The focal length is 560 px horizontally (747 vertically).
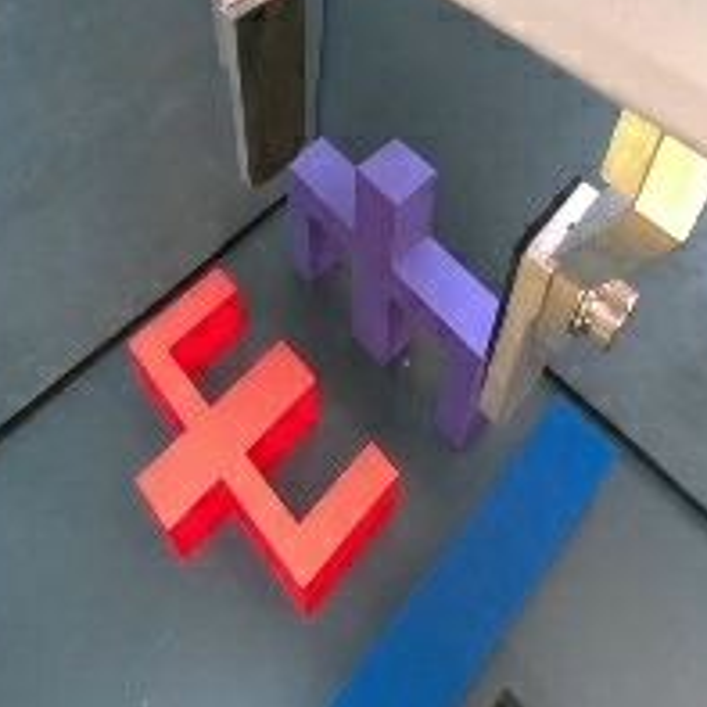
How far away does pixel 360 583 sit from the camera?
11.59 inches

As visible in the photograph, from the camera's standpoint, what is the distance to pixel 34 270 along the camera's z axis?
1.088 ft

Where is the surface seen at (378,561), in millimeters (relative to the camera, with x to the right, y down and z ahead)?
(13, 84, 300)

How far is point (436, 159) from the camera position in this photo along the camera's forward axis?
406 millimetres

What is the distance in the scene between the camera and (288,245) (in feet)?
1.354

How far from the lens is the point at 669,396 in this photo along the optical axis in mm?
320

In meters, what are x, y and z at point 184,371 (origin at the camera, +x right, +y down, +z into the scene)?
(-0.105, 0.008, 0.348)

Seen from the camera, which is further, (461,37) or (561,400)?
(461,37)

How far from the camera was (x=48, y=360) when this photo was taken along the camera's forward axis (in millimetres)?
342

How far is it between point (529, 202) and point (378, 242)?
116 millimetres

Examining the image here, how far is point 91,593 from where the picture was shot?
28.9cm

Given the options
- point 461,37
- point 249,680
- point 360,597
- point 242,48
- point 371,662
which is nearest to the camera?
point 242,48

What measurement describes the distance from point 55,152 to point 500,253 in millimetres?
289

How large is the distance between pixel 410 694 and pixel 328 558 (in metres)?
0.061

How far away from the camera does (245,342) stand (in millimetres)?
369

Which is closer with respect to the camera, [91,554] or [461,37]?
[91,554]

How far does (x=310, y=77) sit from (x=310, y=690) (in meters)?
0.340

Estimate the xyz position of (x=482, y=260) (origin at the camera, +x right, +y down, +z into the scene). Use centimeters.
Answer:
(9.3, -5.0, 40.9)

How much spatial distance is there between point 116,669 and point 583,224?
10.52 inches

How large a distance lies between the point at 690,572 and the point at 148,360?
31.2 centimetres

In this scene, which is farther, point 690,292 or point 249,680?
point 690,292

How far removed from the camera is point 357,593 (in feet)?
0.957

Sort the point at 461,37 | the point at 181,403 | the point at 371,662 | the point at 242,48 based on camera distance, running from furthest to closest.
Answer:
1. the point at 461,37
2. the point at 181,403
3. the point at 371,662
4. the point at 242,48
